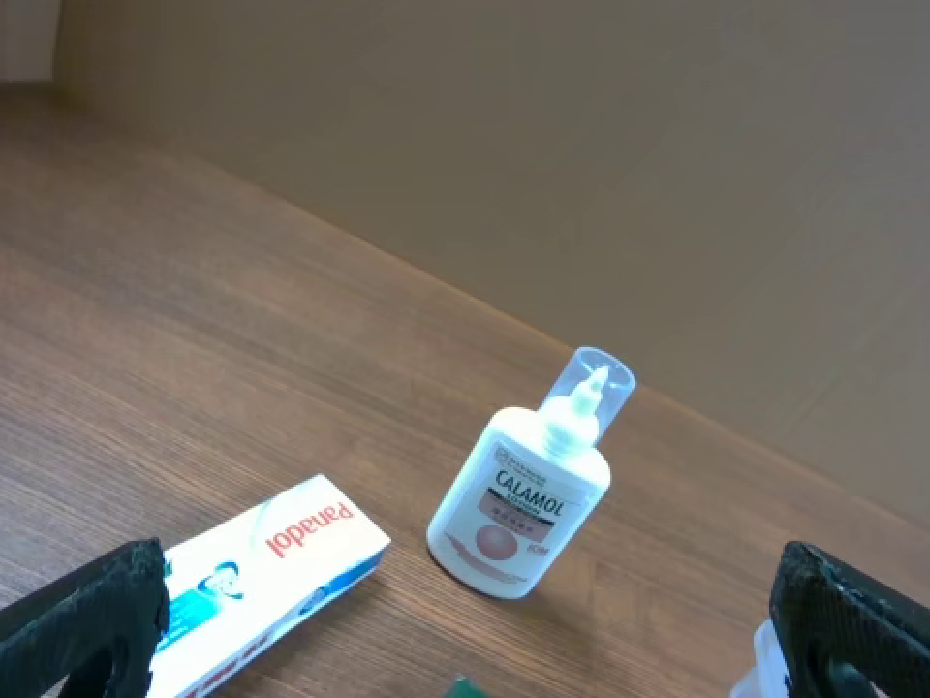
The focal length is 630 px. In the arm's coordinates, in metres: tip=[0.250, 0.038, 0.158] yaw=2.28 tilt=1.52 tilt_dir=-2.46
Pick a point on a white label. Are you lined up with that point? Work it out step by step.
White label: at (518, 510)
Where the gripper would land if lowered straight down: below the image
Gap right in the image: about 0.074 m
Gap up in the image: about 0.152 m
Image right, in the arm's axes = (cos(yaw), sin(yaw)) = (cos(2.28), sin(2.28)) = (-0.651, 0.759)
Image up, in the arm's axes = (-sin(yaw), cos(yaw)) = (-0.759, -0.651)
Move = gap right * image right + gap up * image up = 0.074 * (-0.651, 0.759) + 0.152 * (-0.759, -0.651) = (-0.164, -0.043) m
Goal = tip + move = (0.250, 0.038) + (-0.164, -0.043) = (0.086, -0.005) m
Length of the move = sqrt((-0.164)^2 + (-0.043)^2) = 0.170 m
Lined up (within 0.02 m)? 0.170 >= 0.02, so no
